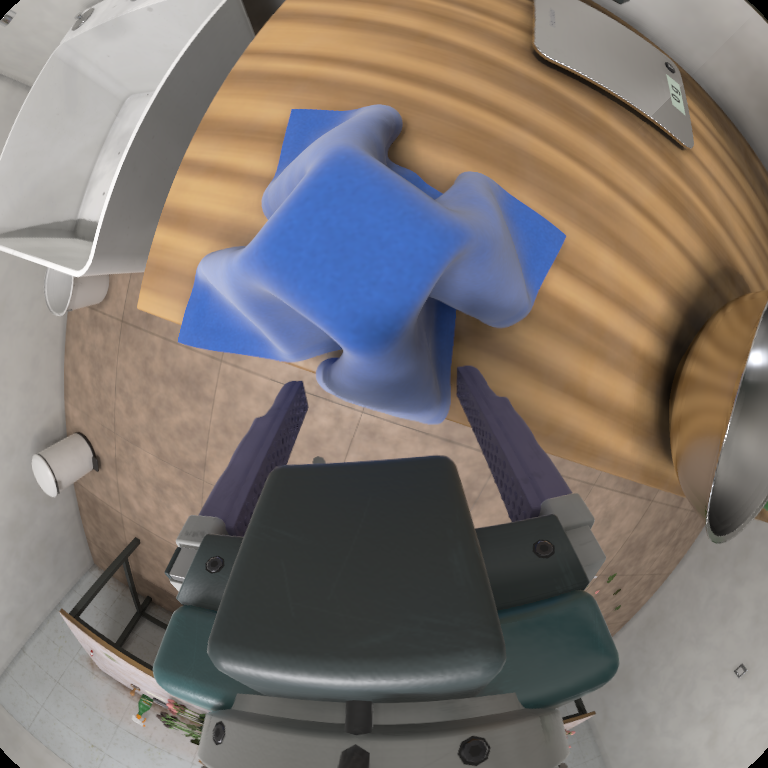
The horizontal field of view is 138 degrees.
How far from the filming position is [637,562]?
58.41 inches

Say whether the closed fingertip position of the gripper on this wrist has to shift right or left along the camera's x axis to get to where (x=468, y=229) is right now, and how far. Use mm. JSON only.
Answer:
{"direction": "right", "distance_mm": 34}

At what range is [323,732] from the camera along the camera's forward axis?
0.063ft

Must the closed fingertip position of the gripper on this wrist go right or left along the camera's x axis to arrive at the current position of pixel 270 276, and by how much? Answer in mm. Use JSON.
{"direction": "left", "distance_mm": 41}

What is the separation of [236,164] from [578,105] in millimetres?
320

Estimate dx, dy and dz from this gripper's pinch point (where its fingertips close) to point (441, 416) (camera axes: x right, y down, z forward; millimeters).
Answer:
(45, 23, 70)

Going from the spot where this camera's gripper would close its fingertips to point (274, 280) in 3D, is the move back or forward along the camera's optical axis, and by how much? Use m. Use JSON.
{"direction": "back", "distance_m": 0.057}

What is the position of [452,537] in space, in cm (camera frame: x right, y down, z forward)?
(0.8, 1.8, 3.5)

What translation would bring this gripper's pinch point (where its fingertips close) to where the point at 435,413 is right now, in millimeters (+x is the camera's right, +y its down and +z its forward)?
(39, 19, 57)

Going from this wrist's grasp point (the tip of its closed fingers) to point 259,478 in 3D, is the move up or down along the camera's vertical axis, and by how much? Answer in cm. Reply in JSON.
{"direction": "down", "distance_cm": 3.0}

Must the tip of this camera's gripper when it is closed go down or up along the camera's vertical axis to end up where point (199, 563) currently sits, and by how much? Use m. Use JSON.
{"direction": "down", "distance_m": 0.037}

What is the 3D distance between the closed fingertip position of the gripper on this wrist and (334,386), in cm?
2.6

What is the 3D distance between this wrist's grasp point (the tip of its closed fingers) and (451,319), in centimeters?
9.3

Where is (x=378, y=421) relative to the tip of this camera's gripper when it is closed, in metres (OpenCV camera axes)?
(-0.019, 0.141, 1.042)

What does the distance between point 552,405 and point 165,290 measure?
355 millimetres

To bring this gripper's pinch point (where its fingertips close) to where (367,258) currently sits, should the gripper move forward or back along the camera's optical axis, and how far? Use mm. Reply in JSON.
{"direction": "back", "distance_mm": 64}

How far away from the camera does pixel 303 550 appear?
0.113ft

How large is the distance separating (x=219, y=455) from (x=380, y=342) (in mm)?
1390

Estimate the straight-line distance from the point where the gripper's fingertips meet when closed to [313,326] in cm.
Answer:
6.0

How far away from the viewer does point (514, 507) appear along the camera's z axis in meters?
0.09
